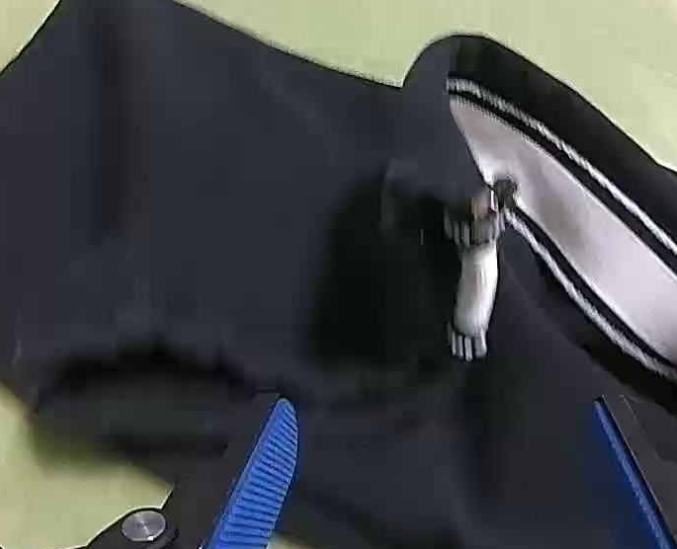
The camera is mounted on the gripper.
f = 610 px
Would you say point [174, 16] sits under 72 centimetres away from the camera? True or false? True.
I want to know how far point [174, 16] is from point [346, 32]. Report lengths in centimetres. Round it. 11
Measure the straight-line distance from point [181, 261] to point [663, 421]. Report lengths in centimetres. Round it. 21
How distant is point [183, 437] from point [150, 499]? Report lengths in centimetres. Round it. 2
